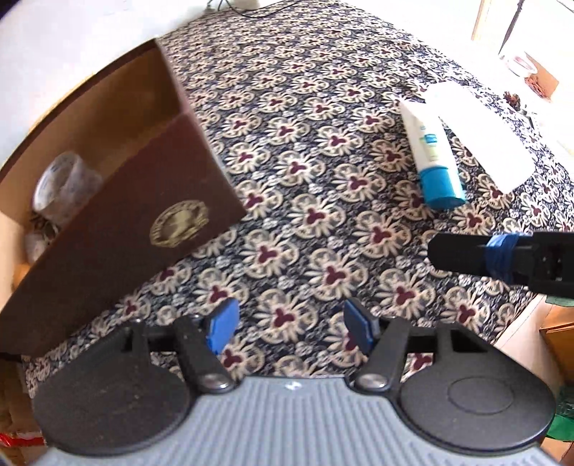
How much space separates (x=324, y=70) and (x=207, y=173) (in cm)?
24.6

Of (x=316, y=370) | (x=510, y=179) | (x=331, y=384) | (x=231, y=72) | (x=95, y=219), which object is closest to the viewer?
(x=331, y=384)

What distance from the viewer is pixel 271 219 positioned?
0.719ft

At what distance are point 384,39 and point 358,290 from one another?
1.296ft

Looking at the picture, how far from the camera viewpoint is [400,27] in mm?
345

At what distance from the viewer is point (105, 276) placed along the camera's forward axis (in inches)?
6.20

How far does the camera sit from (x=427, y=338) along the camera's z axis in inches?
3.39

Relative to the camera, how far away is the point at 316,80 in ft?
0.944

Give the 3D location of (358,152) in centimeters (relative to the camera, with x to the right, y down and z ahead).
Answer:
(5.8, -8.0, 23.6)

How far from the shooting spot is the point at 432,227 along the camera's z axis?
20.2cm

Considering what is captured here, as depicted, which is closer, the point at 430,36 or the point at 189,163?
the point at 189,163

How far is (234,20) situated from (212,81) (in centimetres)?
25.8

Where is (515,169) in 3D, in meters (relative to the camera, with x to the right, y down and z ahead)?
(0.234, -0.074, 0.207)

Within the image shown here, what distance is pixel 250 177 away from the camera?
9.39 inches

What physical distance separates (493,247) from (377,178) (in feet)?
0.496

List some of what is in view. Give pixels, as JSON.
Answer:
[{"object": "tape roll", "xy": [59, 184]}]

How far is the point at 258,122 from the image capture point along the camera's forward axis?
0.266 metres

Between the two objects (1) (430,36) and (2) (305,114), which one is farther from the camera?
(1) (430,36)
